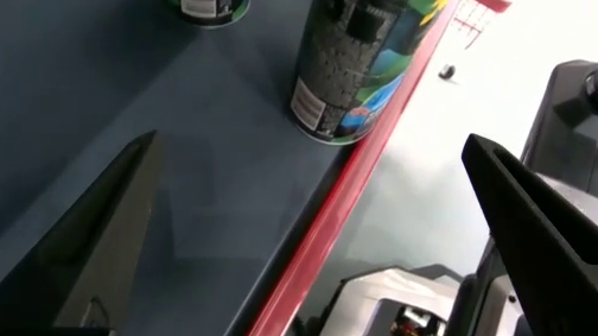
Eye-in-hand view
Give me the depth of the spot at x=4, y=14. In inches, please. Return JSON. -> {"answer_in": 10.6}
How far from the camera would you say the spot at x=102, y=308 is (inches)? Return JSON. -> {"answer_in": 3.2}
Guess how far the spot at x=293, y=232 is from the lens. In inches, please. Return JSON. -> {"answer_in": 9.3}
Tell me the distance between the camera and the spot at x=354, y=86. In inches, please. Return JSON. -> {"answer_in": 8.4}
